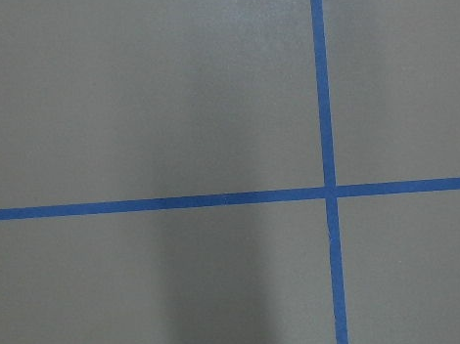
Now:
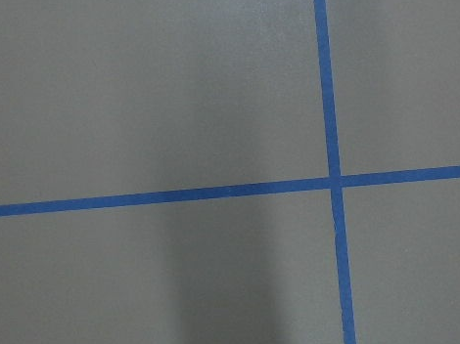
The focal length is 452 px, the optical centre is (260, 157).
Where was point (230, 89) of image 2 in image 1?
[227, 98]
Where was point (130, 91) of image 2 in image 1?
[128, 98]
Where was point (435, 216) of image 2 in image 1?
[428, 227]
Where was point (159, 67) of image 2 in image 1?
[157, 75]
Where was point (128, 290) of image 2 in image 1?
[122, 297]
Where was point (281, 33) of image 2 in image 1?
[279, 44]
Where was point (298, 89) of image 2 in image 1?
[294, 99]
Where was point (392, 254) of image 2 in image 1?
[386, 264]
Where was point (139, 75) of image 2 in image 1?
[137, 82]
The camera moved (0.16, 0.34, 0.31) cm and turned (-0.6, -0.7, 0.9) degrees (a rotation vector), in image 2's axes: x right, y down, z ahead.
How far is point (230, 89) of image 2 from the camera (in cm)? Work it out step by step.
In image 1: (227, 98)
Lens distortion: small
Without the rotation = (227, 98) rotated by (0.6, 0.7, -0.9) degrees = (232, 94)
Shift in y = 94 - 89 = 5 px, too small to triangulate
Estimated depth: about 39.5 cm
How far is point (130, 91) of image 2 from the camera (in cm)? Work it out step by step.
In image 1: (128, 98)
Lens distortion: small
Without the rotation = (128, 98) rotated by (0.6, 0.7, -0.9) degrees = (133, 95)
Shift in y = 95 - 91 = 4 px, too small to triangulate
Estimated depth: about 40.4 cm
